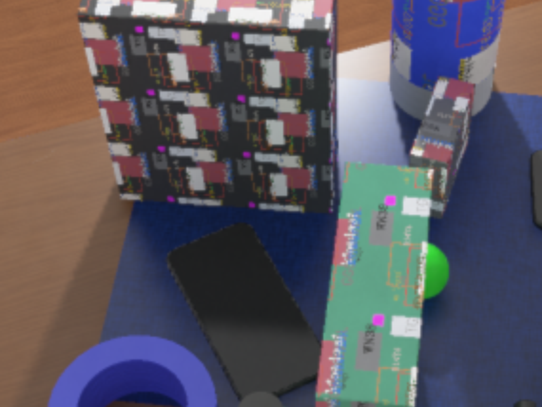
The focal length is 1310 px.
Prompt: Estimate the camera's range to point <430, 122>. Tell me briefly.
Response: 100.4 cm.

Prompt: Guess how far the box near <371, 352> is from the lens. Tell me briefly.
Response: 73.3 cm or so.

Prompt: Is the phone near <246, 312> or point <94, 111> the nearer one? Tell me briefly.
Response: The nearer one is the phone near <246, 312>.

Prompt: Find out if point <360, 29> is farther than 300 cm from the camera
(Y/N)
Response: N

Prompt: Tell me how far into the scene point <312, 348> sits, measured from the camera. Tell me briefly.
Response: The depth is 96.8 cm.

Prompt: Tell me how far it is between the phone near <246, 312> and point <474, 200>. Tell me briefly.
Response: Around 21.0 cm.

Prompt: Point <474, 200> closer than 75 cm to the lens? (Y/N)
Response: N

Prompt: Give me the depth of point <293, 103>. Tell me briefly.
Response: 94.2 cm.

